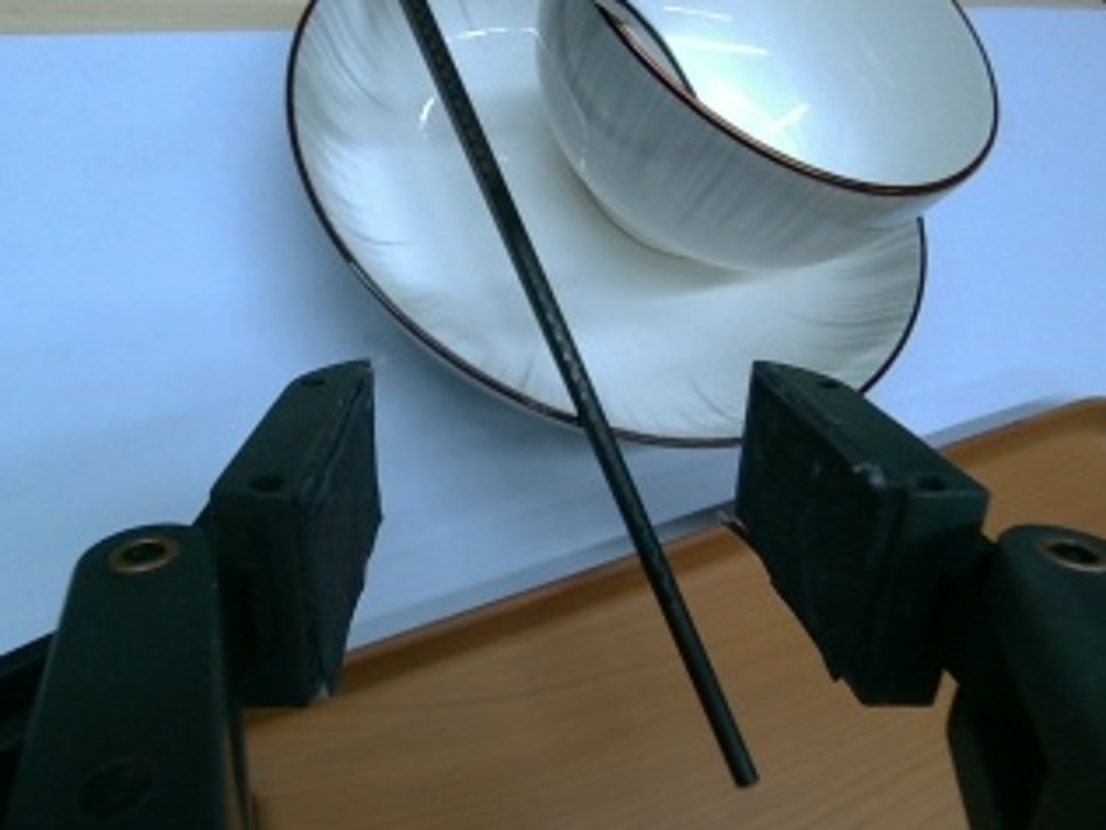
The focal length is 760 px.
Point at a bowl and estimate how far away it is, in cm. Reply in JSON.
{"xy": [817, 96], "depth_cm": 21.7}
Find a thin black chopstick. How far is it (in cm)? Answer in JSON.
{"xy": [600, 439], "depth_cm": 15.5}
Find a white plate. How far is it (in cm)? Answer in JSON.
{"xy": [677, 320], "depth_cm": 21.2}
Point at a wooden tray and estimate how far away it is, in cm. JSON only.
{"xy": [512, 726], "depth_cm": 15.8}
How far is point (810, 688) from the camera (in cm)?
18.0
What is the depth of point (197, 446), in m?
0.168
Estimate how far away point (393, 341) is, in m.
0.192
